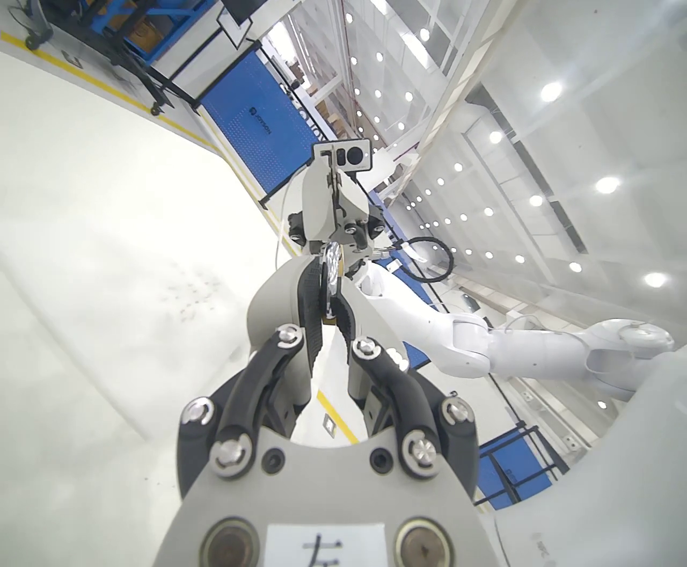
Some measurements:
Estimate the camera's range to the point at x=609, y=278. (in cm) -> Roughly 381 centimetres
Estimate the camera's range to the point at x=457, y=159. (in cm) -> Roughly 508 centimetres
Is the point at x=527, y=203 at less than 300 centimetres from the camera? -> No
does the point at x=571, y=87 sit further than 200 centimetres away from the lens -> Yes
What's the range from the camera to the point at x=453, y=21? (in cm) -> Roughly 323 centimetres
